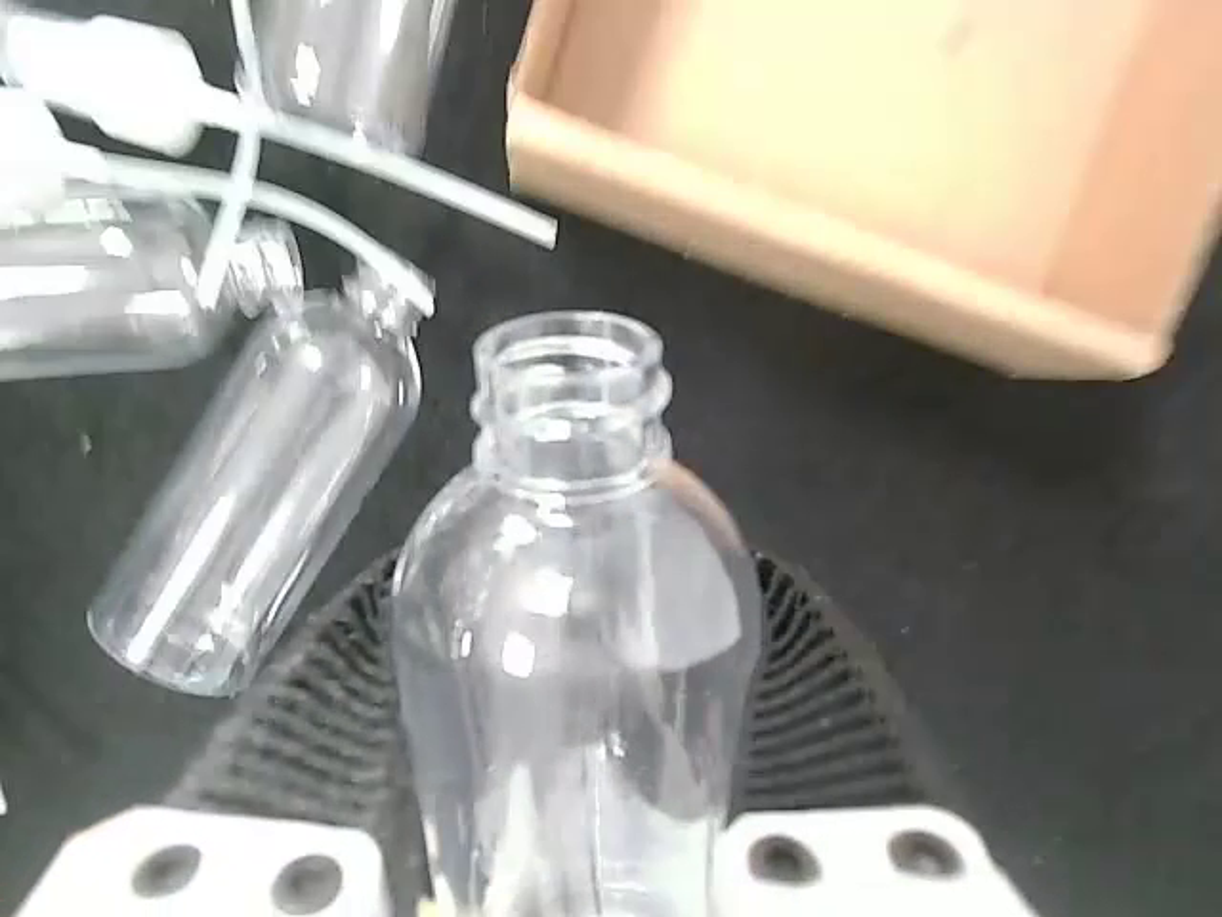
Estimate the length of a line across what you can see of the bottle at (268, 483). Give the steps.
Physical size ~ 4.4 cm
Edges: (191, 437), (345, 529)
Size in the image = sqrt((345 - 191)**2 + (529 - 437)**2) = 179 px
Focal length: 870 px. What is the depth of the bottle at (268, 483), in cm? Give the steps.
Depth = focal length * physical size / size in the image = 870 * 4.4 / 179 = 21.4 cm
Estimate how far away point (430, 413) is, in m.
0.234
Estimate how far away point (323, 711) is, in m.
0.096
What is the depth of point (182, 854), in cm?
7.7
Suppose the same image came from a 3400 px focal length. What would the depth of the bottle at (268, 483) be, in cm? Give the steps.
Depth = focal length * physical size / size in the image = 3400 * 4.4 / 179 = 83.6 cm
